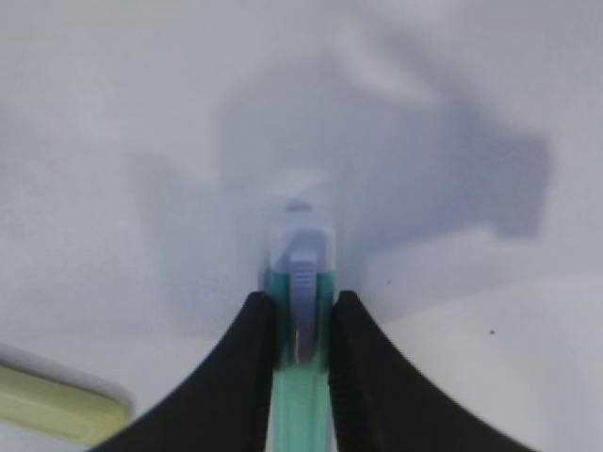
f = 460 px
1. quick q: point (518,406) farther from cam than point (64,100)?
yes
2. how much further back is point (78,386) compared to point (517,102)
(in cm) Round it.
roughly 3 centimeters
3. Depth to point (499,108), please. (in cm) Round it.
roughly 10 centimeters
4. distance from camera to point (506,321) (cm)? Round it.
roughly 12 centimeters
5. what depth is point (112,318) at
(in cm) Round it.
roughly 12 centimeters
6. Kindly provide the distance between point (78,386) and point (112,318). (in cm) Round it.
roughly 3 centimeters
